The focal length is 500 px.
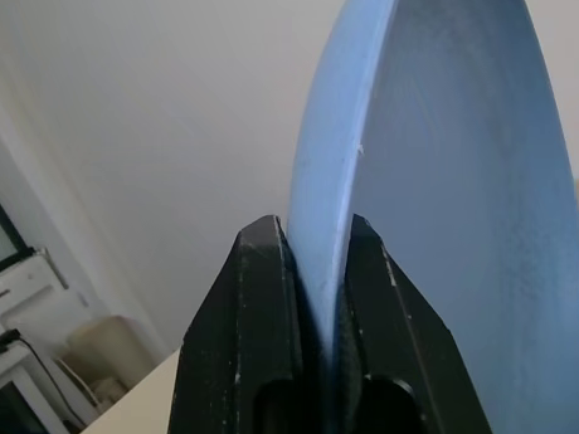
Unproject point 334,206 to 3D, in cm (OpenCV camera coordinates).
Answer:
(0.6, -0.1, 6.9)

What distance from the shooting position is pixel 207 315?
66 mm

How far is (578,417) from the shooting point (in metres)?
0.201

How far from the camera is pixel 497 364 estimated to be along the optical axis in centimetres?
18.5

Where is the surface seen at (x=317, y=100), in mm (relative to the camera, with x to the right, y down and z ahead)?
(5, -19, 83)

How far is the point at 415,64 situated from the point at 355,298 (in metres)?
0.102

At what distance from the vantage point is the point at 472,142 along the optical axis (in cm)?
18.3

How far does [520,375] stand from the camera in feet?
0.626

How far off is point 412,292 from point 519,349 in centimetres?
14.7

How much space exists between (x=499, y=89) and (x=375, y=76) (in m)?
0.133

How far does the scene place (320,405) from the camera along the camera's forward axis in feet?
0.219

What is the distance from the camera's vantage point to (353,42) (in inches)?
3.13

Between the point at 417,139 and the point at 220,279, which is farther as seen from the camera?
the point at 417,139

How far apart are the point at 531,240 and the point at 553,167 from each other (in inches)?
1.26

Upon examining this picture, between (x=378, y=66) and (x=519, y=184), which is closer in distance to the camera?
(x=378, y=66)

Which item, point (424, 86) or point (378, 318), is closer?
point (378, 318)

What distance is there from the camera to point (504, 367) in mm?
187

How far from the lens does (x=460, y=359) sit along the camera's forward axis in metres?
0.065

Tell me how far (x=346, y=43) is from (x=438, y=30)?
0.084 metres

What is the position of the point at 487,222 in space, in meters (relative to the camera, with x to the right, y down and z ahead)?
(0.073, 0.002, 0.192)
